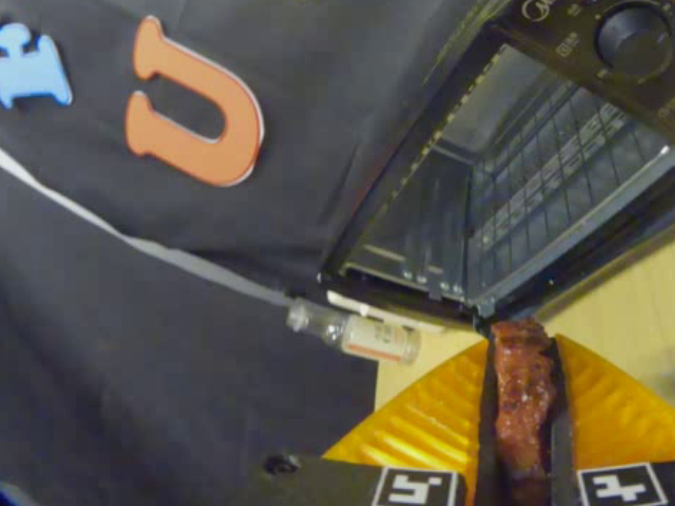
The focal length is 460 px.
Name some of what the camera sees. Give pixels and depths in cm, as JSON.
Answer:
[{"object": "black toaster oven", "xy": [582, 113], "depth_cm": 33.6}, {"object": "small bottle", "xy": [354, 330], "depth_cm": 64.6}]

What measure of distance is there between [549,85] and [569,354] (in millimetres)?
404

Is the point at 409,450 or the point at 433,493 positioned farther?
the point at 409,450

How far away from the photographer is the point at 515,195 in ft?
1.32

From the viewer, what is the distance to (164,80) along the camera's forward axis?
0.74m

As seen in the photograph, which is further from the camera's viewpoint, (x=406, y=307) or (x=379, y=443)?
(x=406, y=307)

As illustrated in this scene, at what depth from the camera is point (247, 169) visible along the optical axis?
825mm

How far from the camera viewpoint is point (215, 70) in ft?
2.27

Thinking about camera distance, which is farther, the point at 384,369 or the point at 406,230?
the point at 384,369

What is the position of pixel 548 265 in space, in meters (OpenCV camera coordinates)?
(0.160, 0.015, 0.331)

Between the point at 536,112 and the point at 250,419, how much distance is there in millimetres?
787

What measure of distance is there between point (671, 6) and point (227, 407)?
93.2 centimetres

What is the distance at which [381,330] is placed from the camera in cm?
66.0

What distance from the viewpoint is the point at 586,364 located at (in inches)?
4.45

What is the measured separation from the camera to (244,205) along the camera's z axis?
0.89 meters

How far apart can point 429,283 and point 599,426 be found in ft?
1.06

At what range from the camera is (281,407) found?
0.86 m

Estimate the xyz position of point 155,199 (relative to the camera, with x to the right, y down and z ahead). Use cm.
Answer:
(-42.1, -10.5, 97.4)
